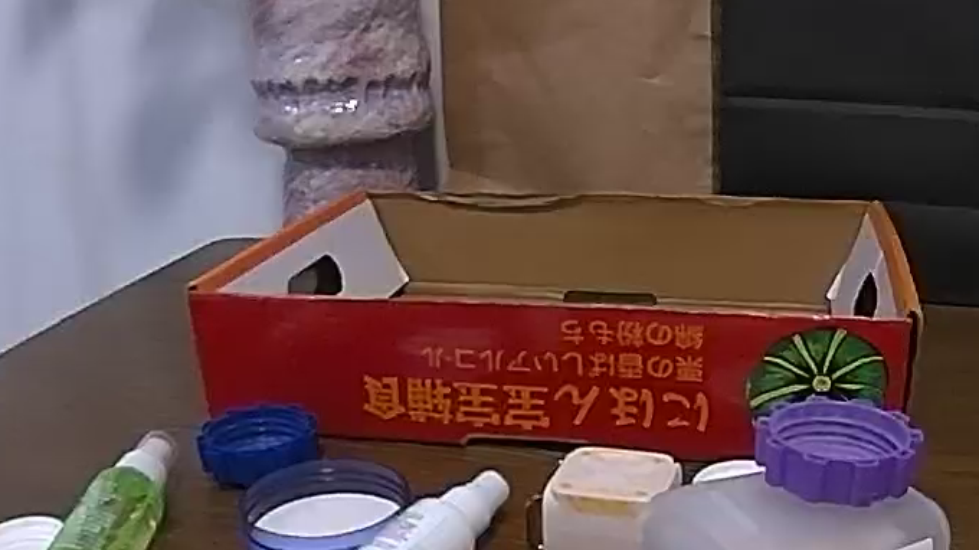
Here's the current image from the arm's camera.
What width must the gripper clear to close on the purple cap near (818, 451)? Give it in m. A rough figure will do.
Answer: 0.05m
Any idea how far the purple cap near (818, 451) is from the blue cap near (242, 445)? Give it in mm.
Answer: 263mm
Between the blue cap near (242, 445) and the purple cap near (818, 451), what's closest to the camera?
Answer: the purple cap
